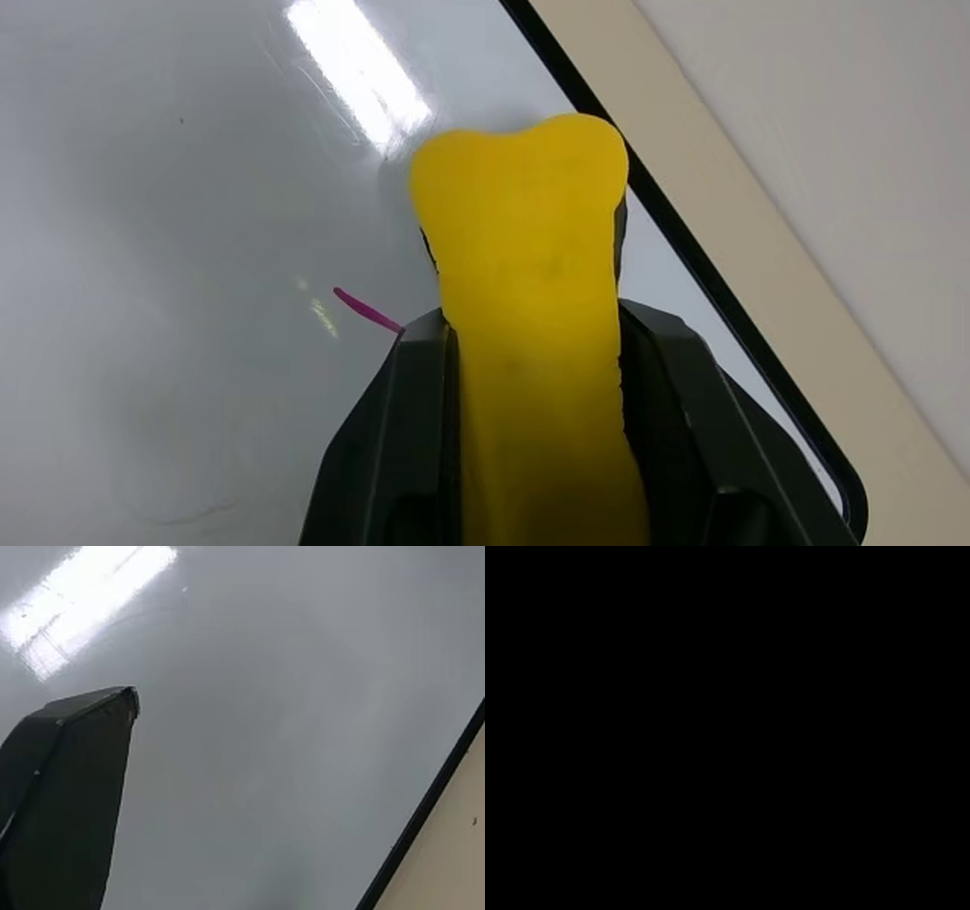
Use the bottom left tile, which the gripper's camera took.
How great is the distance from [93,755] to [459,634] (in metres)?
0.166

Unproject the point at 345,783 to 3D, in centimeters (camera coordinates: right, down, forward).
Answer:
(3.1, 1.6, 19.3)

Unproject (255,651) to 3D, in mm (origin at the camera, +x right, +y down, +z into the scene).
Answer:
(4, -23, 189)

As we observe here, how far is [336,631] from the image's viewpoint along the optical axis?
200 mm

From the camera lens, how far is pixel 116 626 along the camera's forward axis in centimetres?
17.4

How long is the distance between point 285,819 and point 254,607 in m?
0.063

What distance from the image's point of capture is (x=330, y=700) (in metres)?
0.196

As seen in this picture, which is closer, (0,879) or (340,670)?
(0,879)

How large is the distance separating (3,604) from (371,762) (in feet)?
0.369

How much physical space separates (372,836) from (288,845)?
0.091 ft

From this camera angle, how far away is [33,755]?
7.2 cm

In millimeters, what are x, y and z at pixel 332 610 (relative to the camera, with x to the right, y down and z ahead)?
(29, -37, 201)

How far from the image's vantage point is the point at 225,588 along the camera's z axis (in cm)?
18.9

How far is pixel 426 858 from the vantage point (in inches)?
7.64

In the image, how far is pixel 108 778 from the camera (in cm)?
9.2

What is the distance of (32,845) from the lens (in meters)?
0.068

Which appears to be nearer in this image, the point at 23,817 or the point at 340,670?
the point at 23,817

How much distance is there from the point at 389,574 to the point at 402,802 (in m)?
0.076

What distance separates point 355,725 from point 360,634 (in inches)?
1.16

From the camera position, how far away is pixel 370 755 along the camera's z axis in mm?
197
